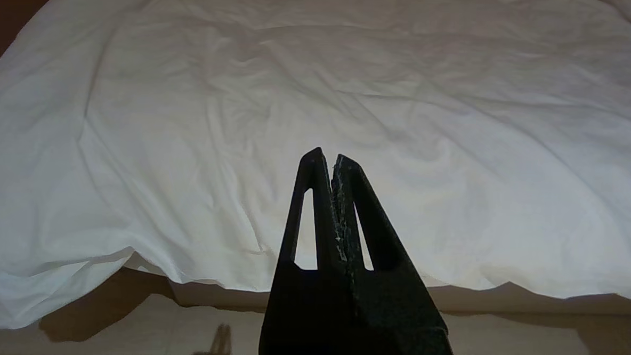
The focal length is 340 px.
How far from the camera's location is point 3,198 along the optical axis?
413 mm

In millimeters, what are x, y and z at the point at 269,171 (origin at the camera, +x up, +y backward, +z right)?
(7, -456, -61)

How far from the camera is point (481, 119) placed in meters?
0.470

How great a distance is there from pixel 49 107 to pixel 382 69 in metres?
0.493

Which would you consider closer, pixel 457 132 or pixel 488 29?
pixel 457 132

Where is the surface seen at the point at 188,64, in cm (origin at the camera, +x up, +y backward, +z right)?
(17.6, -53.1, -19.8)

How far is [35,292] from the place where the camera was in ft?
1.486

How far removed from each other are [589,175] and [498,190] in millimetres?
124

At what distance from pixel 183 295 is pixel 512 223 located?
28.09 inches

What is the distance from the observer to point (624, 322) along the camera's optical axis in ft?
2.773

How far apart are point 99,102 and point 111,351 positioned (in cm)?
60.6

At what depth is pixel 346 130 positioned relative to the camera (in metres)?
0.462

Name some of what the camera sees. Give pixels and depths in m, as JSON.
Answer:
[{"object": "bed", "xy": [454, 222], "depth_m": 0.463}]

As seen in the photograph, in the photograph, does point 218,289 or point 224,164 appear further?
point 218,289

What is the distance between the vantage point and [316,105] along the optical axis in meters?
0.480

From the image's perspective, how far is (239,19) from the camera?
70.7 centimetres

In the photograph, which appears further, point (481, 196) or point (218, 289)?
point (218, 289)

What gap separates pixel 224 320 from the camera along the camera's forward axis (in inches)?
32.41
